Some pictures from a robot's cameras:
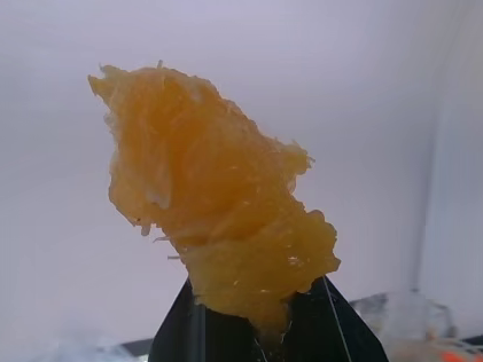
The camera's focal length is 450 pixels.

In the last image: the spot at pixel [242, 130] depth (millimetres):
73
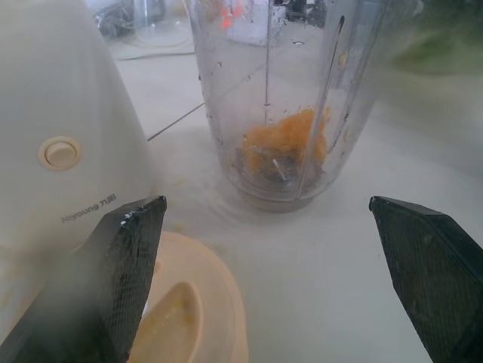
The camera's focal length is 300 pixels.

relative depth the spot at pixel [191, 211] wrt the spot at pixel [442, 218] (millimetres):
167
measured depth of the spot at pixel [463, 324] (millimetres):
60
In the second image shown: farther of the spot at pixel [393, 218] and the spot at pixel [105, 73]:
spot at pixel [105, 73]
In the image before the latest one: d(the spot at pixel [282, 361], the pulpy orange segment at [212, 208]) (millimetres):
26
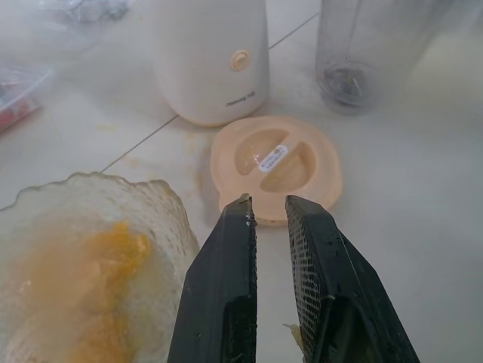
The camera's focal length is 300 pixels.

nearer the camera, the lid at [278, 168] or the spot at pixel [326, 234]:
spot at pixel [326, 234]
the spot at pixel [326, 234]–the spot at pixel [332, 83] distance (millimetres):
298
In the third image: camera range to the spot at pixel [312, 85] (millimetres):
389
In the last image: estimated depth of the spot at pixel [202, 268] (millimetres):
65
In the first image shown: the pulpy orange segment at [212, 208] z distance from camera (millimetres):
71
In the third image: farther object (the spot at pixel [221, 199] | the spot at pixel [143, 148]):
spot at pixel [143, 148]
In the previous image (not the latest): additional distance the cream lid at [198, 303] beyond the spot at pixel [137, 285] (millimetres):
91
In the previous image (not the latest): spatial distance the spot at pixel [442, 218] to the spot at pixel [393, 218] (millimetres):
15
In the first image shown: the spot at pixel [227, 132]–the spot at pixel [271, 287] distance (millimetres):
25
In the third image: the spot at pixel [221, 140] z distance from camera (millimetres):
310
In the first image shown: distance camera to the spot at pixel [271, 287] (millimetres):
70
